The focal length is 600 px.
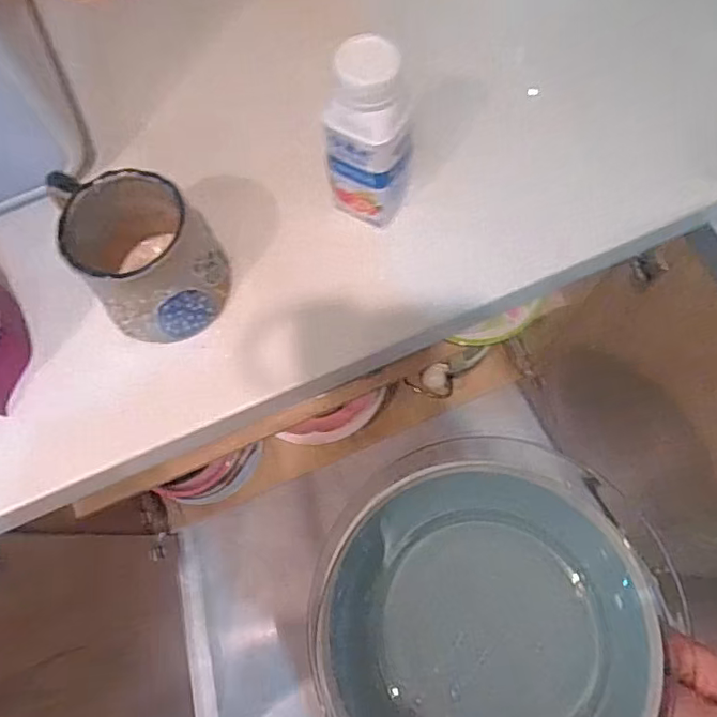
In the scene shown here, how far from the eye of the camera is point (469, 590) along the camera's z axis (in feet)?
1.25

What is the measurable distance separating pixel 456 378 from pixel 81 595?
27.19 inches

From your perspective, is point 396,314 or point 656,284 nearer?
point 396,314

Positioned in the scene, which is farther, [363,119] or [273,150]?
[273,150]

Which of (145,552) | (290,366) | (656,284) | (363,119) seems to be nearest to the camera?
(363,119)

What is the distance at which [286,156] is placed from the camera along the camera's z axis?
0.48 m

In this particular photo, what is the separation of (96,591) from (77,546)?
2.79 inches

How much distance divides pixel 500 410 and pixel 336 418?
38.7 centimetres

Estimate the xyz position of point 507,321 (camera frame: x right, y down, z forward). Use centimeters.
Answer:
(20.2, -5.0, 80.7)

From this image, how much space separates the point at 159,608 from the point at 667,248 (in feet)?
2.89

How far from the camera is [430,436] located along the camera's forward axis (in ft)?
4.09

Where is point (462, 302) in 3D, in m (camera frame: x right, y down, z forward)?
(0.077, -0.041, 0.438)

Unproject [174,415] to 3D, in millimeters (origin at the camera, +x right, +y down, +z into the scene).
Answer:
(-135, 42, 440)

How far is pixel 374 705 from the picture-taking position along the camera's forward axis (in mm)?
353

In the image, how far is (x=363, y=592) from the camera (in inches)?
14.78

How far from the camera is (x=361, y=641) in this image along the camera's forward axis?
1.199ft

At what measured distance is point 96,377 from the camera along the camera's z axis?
439 millimetres

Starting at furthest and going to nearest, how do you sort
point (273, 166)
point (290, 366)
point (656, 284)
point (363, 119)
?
point (656, 284) > point (273, 166) > point (290, 366) > point (363, 119)

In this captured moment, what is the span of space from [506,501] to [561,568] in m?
0.05

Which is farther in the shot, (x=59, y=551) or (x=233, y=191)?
(x=59, y=551)

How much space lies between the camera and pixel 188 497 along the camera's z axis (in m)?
1.03

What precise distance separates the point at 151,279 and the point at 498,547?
10.87 inches

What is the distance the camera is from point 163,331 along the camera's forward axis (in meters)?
0.41
